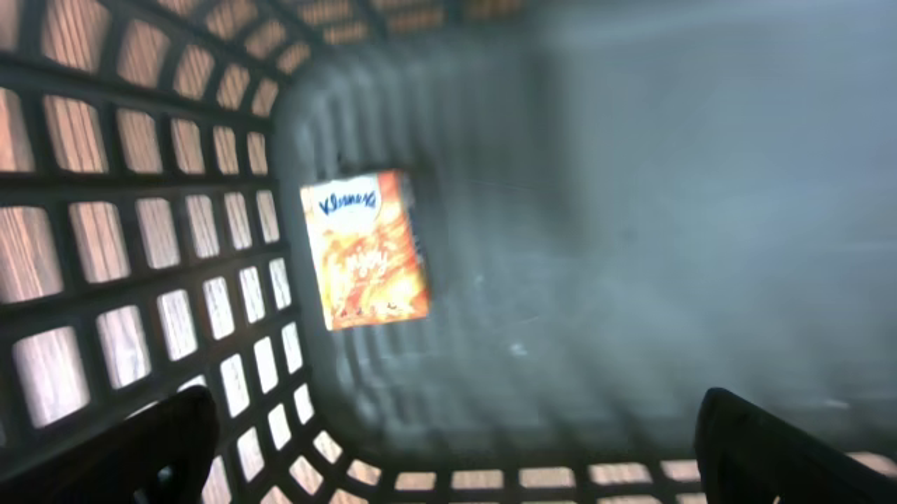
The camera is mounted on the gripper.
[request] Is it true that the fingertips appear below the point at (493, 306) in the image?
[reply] yes
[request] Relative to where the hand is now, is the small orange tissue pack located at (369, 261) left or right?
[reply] left
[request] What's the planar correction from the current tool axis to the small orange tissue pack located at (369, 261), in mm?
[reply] 41 mm left; 34 mm down
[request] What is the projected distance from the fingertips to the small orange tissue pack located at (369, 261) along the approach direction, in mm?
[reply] 137 mm
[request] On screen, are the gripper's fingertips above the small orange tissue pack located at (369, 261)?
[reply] no
